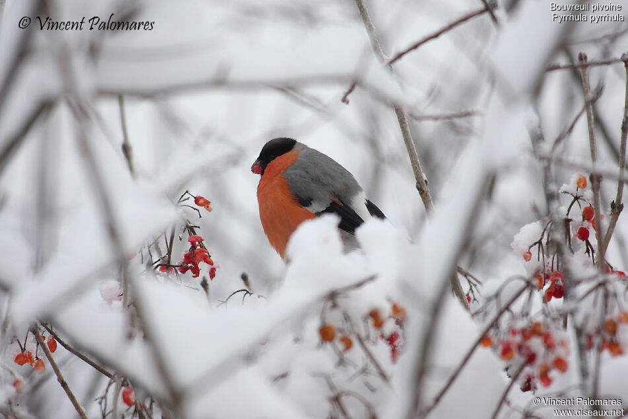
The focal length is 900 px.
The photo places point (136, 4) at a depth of 67 centimeters.
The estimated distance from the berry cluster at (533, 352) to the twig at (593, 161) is 19 centimeters.
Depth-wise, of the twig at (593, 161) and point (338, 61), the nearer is point (338, 61).
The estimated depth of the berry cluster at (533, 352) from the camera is 70 centimeters.
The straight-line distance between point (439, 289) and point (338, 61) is 18 centimeters.
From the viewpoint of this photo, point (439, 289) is 62 centimeters away.
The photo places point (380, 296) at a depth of 70 centimeters.
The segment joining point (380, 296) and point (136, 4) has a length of 29 centimeters.
